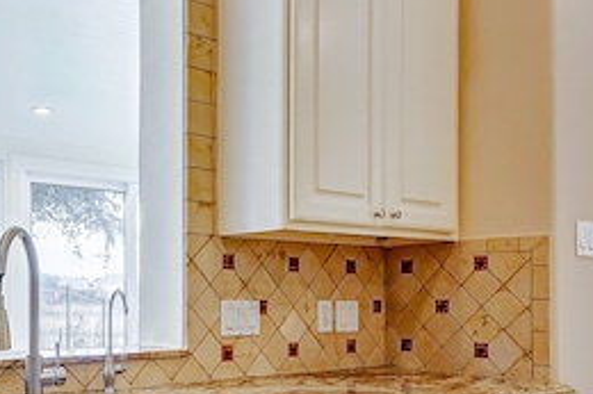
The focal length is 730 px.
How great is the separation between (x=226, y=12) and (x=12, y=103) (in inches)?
126

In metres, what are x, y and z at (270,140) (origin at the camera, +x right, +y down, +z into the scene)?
(-0.09, -0.16, 2.18)

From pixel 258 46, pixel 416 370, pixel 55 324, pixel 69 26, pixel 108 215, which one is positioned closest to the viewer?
pixel 258 46

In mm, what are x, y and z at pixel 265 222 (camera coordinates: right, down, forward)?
(-98, 76, 2164)

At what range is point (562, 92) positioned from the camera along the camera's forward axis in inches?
99.6

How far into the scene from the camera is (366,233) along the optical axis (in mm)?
2353

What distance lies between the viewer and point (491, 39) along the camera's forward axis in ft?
8.71

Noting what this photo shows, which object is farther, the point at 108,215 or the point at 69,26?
the point at 108,215

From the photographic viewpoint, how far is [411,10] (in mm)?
2536

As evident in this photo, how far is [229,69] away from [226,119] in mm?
159

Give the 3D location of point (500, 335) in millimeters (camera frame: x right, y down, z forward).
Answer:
(648, 463, 2521)

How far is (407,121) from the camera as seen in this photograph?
2486 mm

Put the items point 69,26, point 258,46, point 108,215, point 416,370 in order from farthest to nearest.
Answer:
point 108,215
point 69,26
point 416,370
point 258,46

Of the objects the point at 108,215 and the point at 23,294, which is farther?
the point at 108,215

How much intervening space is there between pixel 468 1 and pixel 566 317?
1.11 m

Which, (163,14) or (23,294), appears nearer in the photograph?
(163,14)

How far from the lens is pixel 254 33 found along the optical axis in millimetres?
2269

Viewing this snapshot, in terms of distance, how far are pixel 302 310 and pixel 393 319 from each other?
0.46 m

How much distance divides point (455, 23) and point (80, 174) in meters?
4.22

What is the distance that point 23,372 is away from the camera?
5.91 ft

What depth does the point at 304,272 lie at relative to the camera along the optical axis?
2588mm

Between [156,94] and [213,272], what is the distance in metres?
0.62

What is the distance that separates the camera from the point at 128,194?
6526 millimetres
